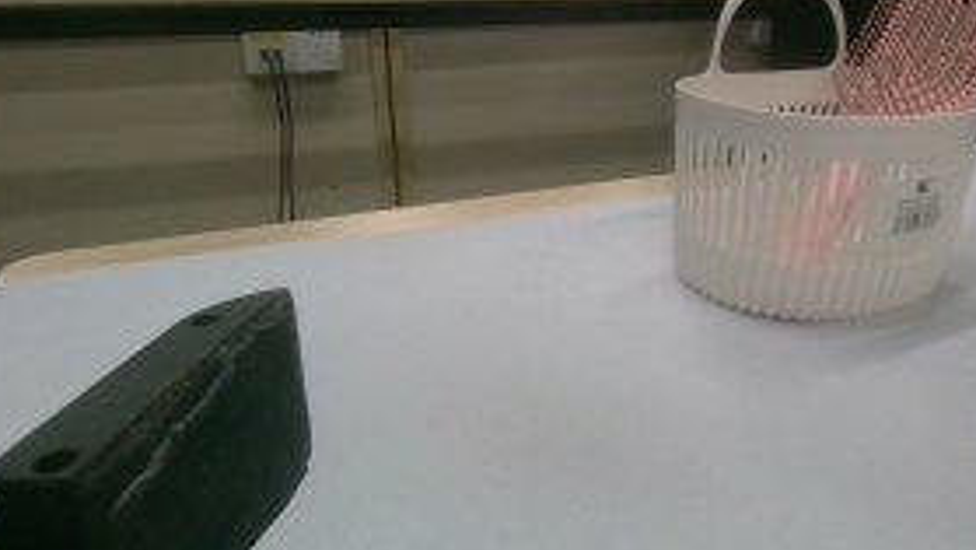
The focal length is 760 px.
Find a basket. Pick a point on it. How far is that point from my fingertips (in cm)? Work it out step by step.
Where the fingertips would meet: at (647, 319), depth ≈ 11.4 cm
Basket: at (820, 194), depth ≈ 33.1 cm
Forward = object depth - fingertip depth = 33.1 - 11.4 = 21.7 cm
Right of the fingertips ≈ 9.4 cm
Down from the fingertips ≈ -4.0 cm
Distance = √(forward² + right² + down²) = √(21.7² + 9.4² + (-4.0)²) = 24.0 cm
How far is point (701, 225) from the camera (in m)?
0.37
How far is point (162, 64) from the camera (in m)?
1.28
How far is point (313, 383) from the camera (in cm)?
30.7
